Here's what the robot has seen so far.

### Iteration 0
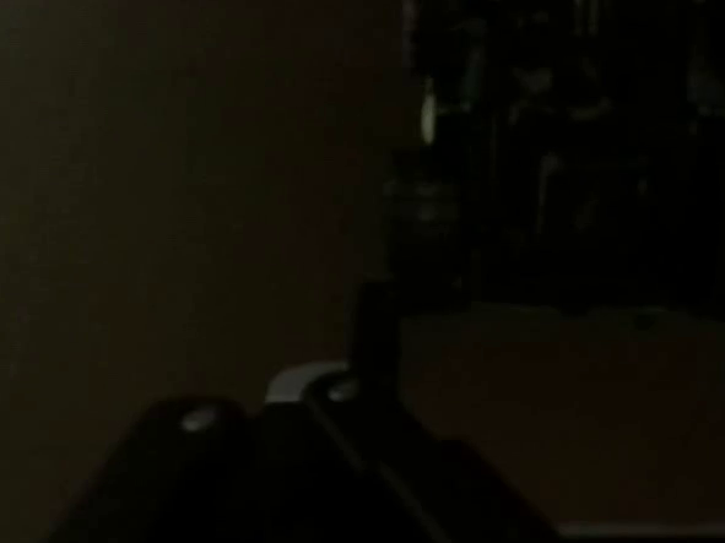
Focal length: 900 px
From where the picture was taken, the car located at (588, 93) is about 5.9 in away.
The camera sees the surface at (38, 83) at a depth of 6.8 in.
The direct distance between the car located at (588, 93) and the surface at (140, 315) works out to 3.6 in.

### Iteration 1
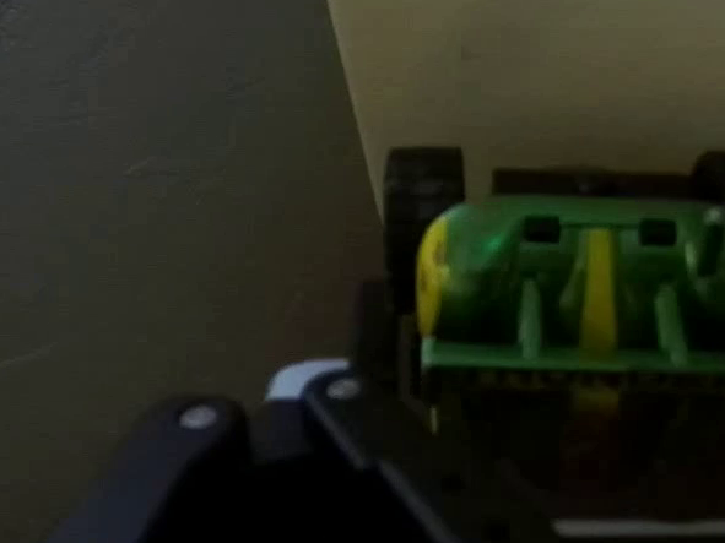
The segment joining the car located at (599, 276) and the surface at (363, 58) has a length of 2.6 in.
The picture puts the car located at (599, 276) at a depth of 5.0 in.
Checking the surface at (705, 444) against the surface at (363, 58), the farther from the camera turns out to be the surface at (363, 58).

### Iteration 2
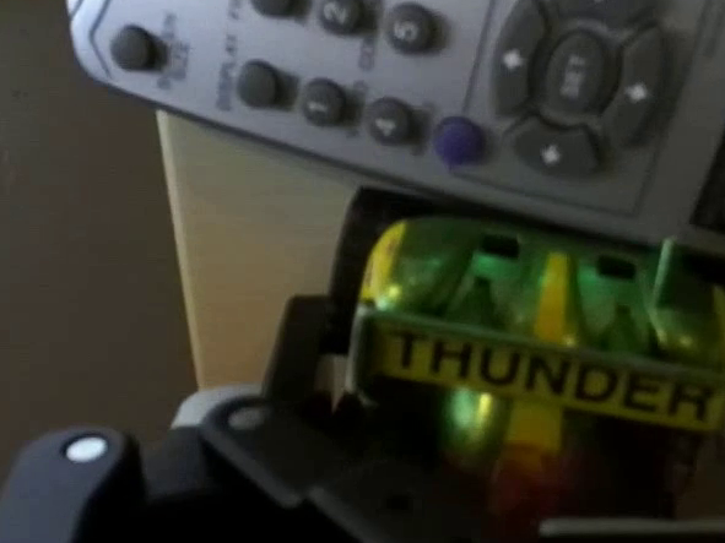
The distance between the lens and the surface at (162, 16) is 5.1 in.
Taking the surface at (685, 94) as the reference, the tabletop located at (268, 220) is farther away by 1.7 in.

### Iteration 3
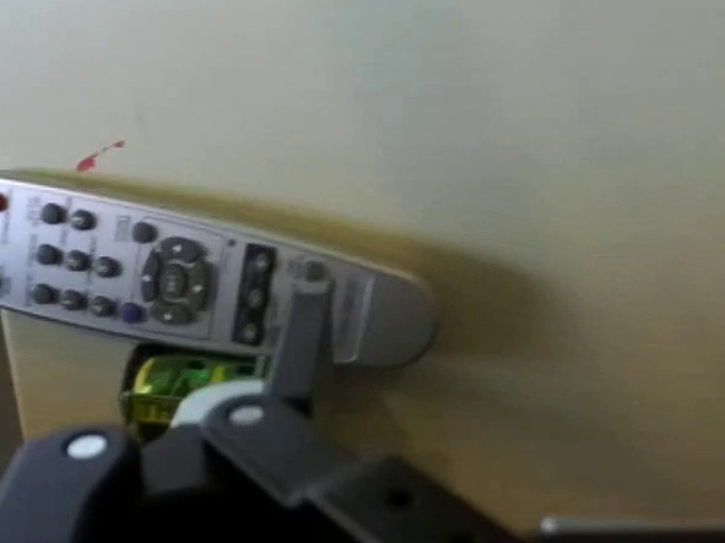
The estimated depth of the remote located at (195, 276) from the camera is 11.7 in.
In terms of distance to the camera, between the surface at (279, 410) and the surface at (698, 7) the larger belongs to the surface at (698, 7).
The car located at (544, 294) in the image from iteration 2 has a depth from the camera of 5.0 in.
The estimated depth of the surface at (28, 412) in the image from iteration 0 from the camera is 6.8 in.
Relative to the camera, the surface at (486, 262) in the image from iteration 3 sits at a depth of 12.6 in.
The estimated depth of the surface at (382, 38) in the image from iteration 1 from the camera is 6.3 in.
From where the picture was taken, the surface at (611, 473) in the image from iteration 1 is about 5.5 in away.
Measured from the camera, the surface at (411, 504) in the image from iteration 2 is 3.6 in away.
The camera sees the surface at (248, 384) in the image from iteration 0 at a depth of 6.9 in.
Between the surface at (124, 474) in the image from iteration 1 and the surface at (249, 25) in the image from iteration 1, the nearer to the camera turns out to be the surface at (124, 474) in the image from iteration 1.
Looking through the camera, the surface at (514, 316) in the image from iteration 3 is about 12.8 in away.
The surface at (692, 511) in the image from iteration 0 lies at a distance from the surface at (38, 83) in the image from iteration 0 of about 6.0 in.
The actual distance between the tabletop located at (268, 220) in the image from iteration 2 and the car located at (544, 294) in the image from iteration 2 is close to 2.2 in.
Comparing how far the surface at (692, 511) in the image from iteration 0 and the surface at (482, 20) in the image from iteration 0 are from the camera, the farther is the surface at (692, 511) in the image from iteration 0.
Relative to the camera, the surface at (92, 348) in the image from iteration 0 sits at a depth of 6.9 in.
